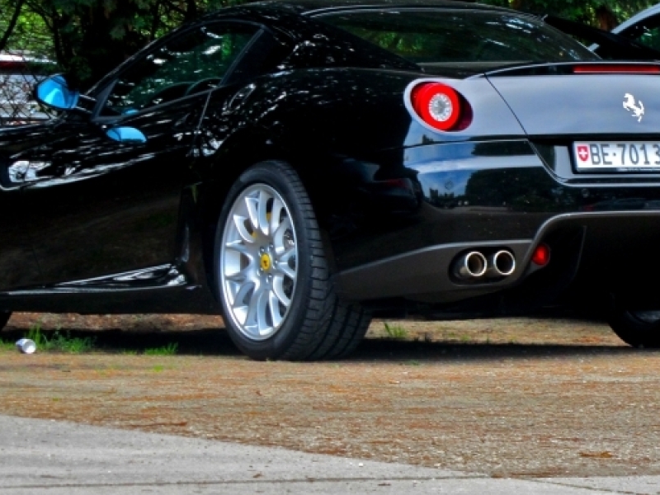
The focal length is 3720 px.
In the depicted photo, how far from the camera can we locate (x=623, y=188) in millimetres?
14012

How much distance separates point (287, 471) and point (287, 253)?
17.8ft

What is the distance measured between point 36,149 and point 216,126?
2.15 meters

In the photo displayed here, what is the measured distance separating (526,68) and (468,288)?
2.90 feet

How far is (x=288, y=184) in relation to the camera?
14284 mm

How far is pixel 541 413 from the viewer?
11446 millimetres

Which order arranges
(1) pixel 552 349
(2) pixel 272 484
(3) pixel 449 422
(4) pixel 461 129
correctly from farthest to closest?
(1) pixel 552 349
(4) pixel 461 129
(3) pixel 449 422
(2) pixel 272 484

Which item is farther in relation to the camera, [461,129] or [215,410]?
[461,129]

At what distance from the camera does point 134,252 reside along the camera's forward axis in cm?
1593

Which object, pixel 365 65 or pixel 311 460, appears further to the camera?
pixel 365 65

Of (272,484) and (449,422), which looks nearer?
(272,484)

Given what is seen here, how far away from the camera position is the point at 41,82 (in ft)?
54.7

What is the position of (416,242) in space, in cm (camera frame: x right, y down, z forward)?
(32, -2, 1362)

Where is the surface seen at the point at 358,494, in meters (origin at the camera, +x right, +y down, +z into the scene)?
(0.06, 0.56, 8.48)

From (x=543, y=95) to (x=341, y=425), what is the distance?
338 centimetres

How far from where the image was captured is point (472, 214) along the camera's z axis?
13.6m

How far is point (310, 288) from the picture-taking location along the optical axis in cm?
1418

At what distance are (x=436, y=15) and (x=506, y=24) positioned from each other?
41cm

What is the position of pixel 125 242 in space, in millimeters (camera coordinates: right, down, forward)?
(-877, -23, 15986)

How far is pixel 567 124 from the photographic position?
13.9 meters

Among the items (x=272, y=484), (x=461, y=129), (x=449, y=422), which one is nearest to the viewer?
(x=272, y=484)

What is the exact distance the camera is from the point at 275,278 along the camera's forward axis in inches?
575

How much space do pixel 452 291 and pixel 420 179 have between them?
0.53 meters
